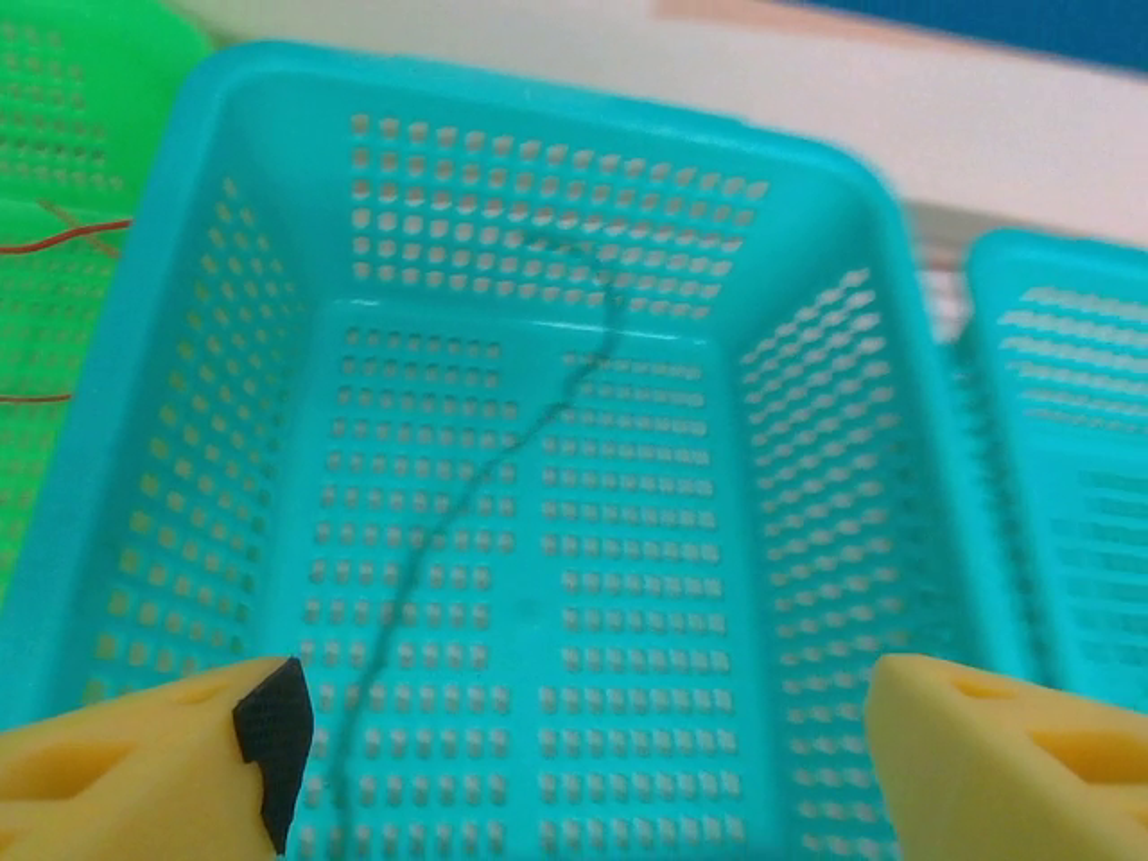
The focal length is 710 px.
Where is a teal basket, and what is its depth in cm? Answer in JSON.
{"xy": [381, 259], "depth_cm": 30.4}
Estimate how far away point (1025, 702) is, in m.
0.07
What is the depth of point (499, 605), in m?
0.28
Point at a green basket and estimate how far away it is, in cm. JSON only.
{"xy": [94, 70], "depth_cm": 26.6}
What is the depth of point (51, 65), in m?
0.27
